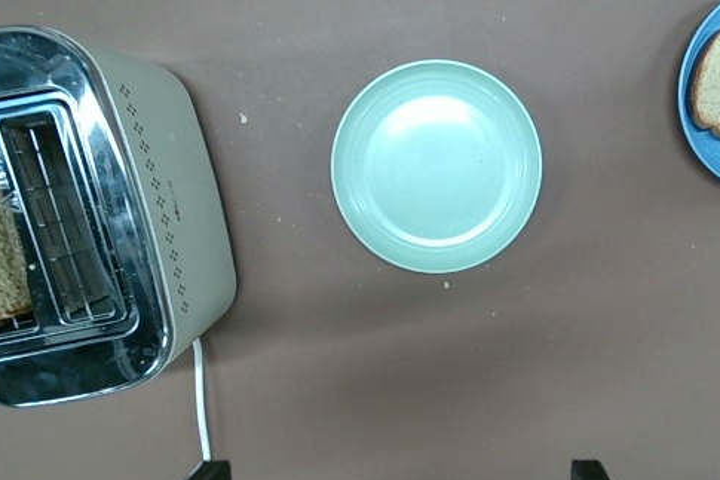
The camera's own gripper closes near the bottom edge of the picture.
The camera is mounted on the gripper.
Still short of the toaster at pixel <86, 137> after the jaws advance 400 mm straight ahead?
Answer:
no
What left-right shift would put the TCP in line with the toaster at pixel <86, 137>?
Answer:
0.22 m to the left
